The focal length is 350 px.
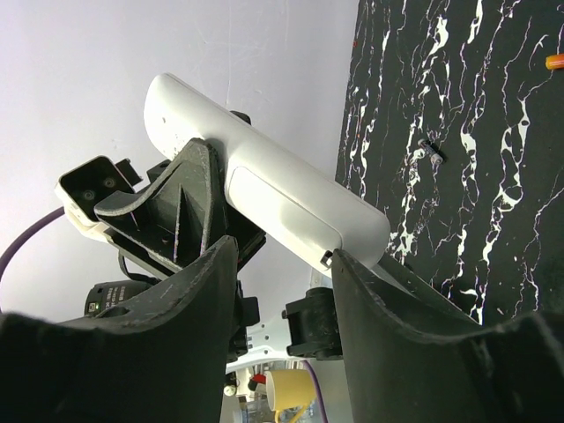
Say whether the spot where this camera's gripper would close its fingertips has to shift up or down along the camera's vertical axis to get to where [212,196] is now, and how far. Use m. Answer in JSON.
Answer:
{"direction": "up", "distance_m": 0.029}

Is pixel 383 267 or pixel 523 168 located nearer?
pixel 523 168

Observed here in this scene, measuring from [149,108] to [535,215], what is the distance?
31.2 centimetres

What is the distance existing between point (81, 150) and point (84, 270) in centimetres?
23.2

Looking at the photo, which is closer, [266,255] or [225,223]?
[225,223]

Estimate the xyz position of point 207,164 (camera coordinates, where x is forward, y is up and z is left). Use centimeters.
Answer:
(15.6, 2.3, 3.5)

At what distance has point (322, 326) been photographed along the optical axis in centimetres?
42.1

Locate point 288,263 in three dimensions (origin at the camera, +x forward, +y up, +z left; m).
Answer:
(0.784, -0.108, -0.007)

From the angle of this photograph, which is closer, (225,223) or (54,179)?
(225,223)

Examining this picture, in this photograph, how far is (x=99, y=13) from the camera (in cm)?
53.6

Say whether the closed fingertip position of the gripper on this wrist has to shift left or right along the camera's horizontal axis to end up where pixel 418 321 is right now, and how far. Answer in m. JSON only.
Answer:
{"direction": "right", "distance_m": 0.030}

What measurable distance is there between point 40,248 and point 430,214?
665 mm

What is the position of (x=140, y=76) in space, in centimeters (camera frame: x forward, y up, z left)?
(58.0, 23.5, 24.5)

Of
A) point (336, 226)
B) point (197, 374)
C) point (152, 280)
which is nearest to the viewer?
point (197, 374)

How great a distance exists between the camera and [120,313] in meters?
0.08

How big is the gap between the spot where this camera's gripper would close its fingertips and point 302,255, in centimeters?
1.2

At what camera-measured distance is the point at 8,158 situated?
56.8 cm

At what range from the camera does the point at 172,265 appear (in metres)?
0.20

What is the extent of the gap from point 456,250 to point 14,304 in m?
0.77

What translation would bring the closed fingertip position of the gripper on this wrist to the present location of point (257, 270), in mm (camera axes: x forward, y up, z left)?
(621, -105, 60)

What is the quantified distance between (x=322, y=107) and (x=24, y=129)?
1.704 ft

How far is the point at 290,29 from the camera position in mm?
611

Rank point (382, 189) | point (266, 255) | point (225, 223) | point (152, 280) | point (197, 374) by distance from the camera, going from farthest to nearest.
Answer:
point (266, 255)
point (382, 189)
point (152, 280)
point (225, 223)
point (197, 374)

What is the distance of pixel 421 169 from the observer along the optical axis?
0.44 m

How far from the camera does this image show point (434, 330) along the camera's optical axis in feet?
0.21

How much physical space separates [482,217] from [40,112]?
2.160 ft

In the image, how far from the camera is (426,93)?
42.7 centimetres
